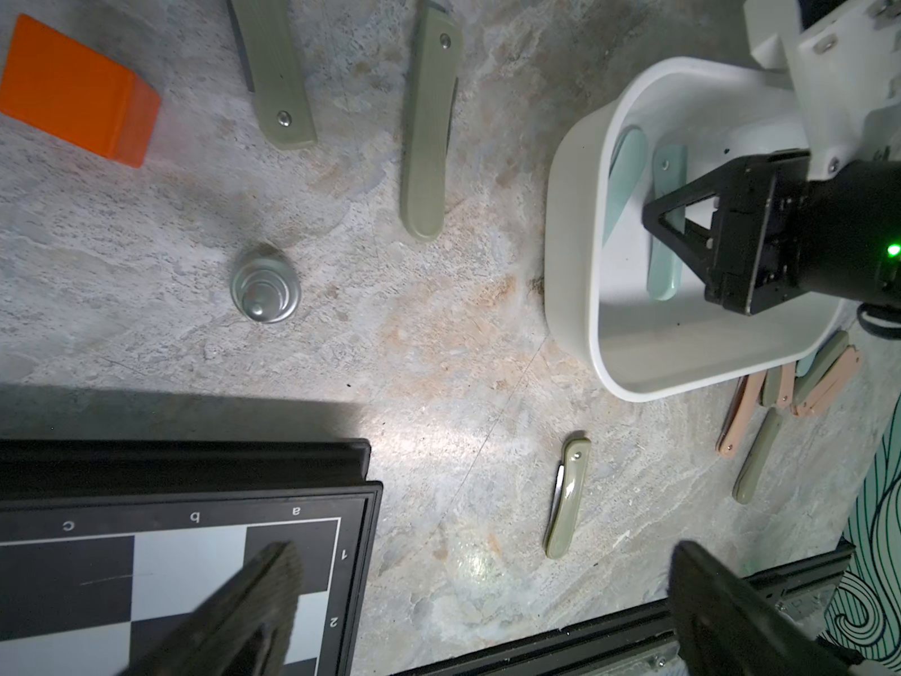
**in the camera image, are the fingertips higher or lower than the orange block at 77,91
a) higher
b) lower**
b)

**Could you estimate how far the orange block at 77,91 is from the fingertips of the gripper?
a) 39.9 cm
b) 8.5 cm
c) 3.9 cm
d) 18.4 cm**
d)

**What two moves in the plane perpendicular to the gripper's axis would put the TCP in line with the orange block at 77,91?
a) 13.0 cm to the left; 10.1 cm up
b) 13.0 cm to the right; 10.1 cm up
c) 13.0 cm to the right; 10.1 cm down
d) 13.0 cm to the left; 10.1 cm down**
a)

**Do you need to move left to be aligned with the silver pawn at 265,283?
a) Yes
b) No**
a)

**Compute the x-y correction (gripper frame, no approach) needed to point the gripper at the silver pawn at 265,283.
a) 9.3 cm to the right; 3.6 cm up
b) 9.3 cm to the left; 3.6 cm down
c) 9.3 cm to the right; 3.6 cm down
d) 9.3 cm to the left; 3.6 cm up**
d)

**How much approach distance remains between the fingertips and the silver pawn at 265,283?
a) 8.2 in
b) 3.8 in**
b)

